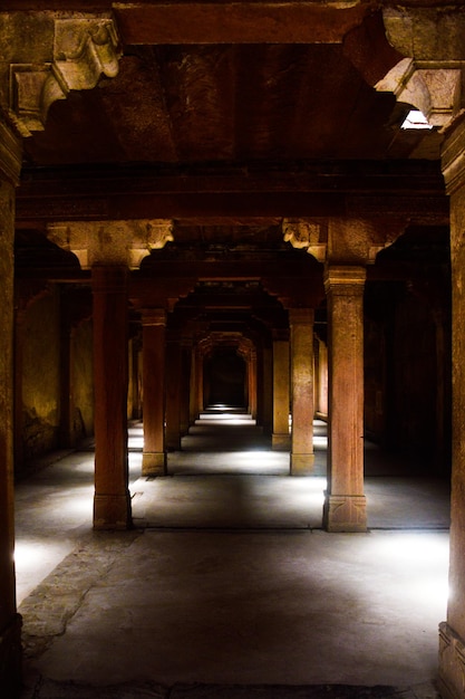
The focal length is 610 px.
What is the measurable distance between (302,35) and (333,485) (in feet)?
16.9

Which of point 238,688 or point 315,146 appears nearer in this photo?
point 238,688

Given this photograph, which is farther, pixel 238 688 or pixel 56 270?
pixel 56 270

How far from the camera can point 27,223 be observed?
7.26 meters

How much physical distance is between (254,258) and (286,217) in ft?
13.3

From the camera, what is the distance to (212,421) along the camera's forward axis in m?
25.0

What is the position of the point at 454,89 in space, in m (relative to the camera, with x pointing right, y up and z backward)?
(1.12, 1.31, -3.07)

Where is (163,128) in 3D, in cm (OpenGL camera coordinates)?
(-64, 202, -561)

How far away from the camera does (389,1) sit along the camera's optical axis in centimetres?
305

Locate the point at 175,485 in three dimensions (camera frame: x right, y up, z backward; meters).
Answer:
(-0.99, -2.36, -10.62)

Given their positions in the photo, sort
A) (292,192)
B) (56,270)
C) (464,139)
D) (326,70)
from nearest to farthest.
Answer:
(464,139)
(326,70)
(292,192)
(56,270)

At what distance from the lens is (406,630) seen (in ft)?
14.3

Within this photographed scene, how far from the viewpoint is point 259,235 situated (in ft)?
32.1

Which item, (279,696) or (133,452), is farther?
(133,452)

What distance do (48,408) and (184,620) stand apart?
1129 centimetres

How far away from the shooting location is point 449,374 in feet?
37.9

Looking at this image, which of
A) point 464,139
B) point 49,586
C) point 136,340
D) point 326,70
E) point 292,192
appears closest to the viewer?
point 464,139

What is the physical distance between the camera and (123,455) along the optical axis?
24.5ft

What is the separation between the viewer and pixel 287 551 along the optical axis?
6492 millimetres

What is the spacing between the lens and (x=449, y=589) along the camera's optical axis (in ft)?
11.0

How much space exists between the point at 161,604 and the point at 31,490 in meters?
6.00

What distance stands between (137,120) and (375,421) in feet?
43.5

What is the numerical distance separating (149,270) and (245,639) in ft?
26.7
